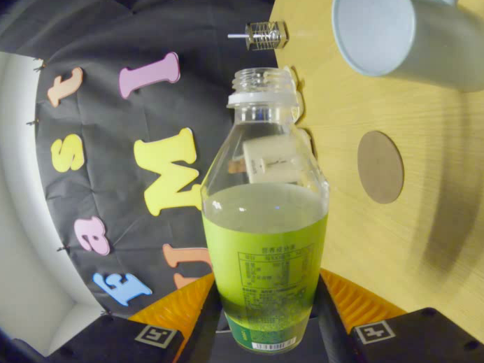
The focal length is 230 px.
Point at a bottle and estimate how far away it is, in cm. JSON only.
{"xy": [264, 188], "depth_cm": 9.2}
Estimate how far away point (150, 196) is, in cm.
72.8
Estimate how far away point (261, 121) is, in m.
0.10
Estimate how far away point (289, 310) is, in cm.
10.3
